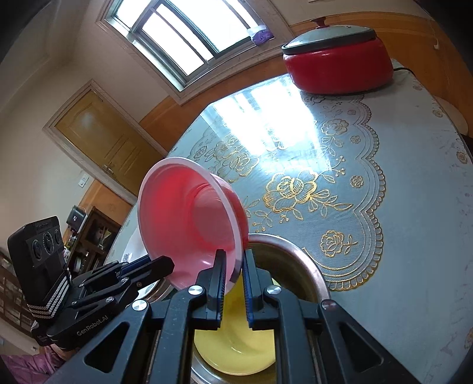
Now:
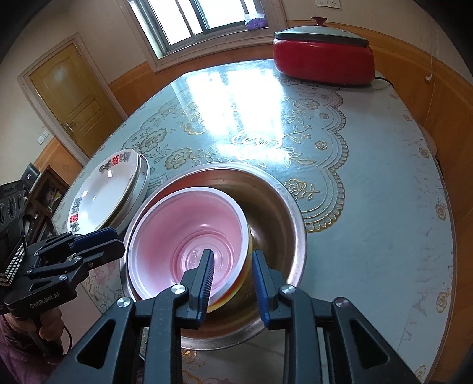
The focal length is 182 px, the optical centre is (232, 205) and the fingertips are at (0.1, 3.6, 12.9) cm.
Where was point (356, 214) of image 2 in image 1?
[395, 263]
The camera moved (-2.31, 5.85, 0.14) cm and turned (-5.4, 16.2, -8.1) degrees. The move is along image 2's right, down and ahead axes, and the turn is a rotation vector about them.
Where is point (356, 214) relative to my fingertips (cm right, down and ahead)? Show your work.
In image 1: (395, 263)
Lens distortion: too large to triangulate
Depth by eye: about 17.6 cm
Right of the camera: about 14.5 cm
Down from the camera: about 0.9 cm
From the fingertips = (right, down, depth) - fingertips = (14.5, 0.9, 17.6) - (0.1, 3.6, 12.9) = (14.4, -2.7, 4.7) cm
Between the fingers? no
